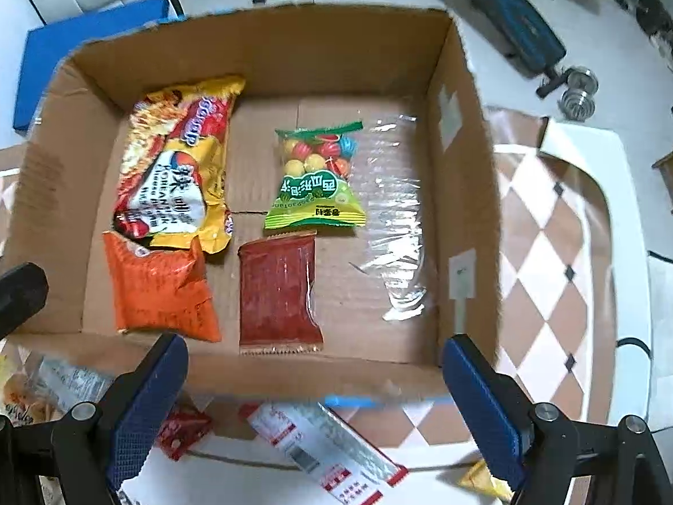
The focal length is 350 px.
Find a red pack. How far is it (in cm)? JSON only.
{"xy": [178, 430], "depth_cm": 24.8}
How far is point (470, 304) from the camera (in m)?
0.19
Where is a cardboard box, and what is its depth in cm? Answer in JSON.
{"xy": [465, 172], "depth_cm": 20.8}
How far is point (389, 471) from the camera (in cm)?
23.5
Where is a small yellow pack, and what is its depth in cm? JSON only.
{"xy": [481, 477], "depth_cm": 20.0}
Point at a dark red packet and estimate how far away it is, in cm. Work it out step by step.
Location: (279, 298)
Edges: (276, 236), (282, 353)
Apparent size = √((282 − 276)² + (353 − 236)²) = 117 px
Physical size ≈ 8.8 cm
Distance = focal length × physical size / apparent size = 350 × 8.8 / 117 = 26.3 cm
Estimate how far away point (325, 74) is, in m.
0.28
